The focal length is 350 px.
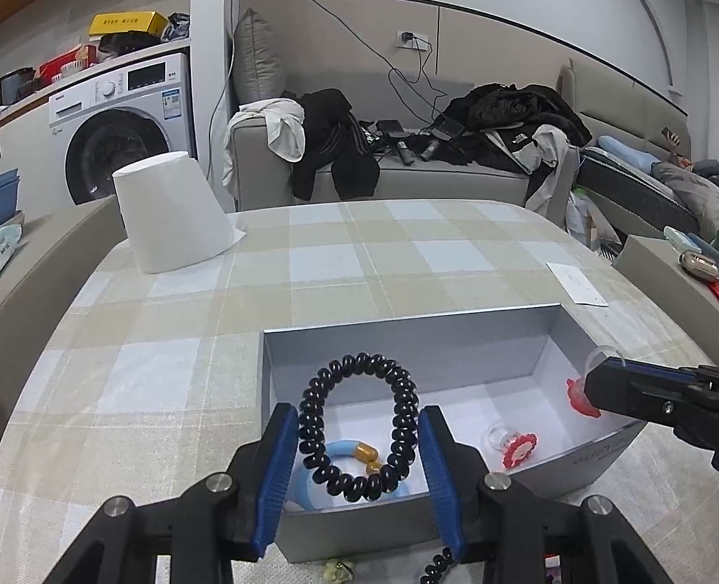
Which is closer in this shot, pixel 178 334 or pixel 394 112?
pixel 178 334

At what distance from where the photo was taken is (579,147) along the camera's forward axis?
1.247m

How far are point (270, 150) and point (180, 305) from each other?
0.841 metres

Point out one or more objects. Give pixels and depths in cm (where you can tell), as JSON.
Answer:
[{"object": "open grey box", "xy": [413, 340], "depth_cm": 18.9}, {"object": "checked worktop", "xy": [356, 260], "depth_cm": 37.0}, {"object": "black spiral bracelet", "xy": [358, 426]}]

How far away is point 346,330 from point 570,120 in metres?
1.580

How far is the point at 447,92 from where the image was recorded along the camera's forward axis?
1552 millimetres

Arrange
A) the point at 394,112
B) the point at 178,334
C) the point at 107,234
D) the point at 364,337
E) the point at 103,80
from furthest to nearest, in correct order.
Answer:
the point at 394,112 > the point at 103,80 > the point at 107,234 > the point at 178,334 > the point at 364,337

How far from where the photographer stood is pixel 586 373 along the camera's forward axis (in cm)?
12.1

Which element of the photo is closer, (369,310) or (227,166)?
(369,310)

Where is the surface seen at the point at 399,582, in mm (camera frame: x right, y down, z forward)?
(19, 129, 118)

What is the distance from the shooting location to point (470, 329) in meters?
0.193

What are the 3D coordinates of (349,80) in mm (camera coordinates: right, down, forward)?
(-42, -997, 1446)

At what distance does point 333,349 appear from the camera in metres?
0.182

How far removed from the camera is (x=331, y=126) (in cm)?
119.6

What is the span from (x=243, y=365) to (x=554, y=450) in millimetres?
214

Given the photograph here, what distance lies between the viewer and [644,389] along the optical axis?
9.5 cm

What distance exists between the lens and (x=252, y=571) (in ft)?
0.389

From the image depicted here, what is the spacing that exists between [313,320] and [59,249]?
36.2 centimetres
